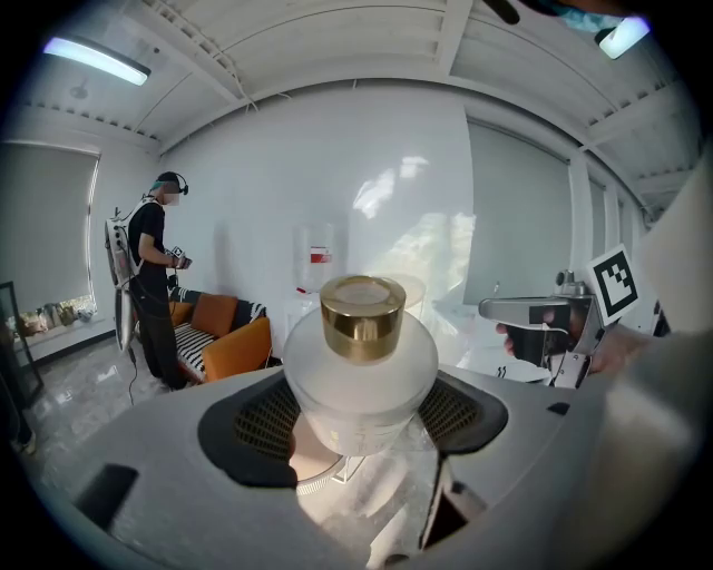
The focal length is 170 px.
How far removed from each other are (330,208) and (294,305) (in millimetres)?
755

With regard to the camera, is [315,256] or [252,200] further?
[252,200]

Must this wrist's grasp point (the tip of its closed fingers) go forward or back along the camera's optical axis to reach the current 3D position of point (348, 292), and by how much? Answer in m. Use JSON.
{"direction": "back", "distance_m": 0.041}

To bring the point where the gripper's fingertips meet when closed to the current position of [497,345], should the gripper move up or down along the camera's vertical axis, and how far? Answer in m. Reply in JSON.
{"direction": "down", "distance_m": 0.279}

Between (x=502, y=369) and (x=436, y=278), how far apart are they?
2.407 ft

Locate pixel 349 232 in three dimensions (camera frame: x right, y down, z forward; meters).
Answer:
(-0.052, -0.373, 1.213)

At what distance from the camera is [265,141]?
3.862ft

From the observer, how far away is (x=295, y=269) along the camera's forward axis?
1040 millimetres

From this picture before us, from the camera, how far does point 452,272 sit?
3.782ft

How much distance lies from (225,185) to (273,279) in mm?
1135

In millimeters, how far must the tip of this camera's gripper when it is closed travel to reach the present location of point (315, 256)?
956

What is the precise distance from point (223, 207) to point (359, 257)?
146.7 centimetres

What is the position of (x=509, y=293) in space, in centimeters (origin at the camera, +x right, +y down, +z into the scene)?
(126.8, 9.2, 110.5)

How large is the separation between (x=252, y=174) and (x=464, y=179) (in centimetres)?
179.6

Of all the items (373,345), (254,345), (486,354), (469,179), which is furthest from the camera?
(254,345)

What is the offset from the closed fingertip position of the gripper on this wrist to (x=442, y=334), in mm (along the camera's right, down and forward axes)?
(562, 292, 900)

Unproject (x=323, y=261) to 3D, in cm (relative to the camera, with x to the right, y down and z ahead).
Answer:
(-20.6, -13.4, 104.1)

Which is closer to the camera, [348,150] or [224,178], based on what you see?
[348,150]

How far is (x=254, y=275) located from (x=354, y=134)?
4.835ft

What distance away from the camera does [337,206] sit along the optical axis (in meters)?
1.19

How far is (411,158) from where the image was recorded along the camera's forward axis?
1052mm

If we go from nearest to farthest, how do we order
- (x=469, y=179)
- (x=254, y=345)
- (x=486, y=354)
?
(x=486, y=354)
(x=469, y=179)
(x=254, y=345)

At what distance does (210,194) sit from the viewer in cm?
134.2

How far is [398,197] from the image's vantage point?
3.679 ft

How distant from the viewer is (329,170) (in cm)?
115.4

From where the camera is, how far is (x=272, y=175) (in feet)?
4.01

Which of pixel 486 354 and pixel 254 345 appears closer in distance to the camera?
pixel 486 354
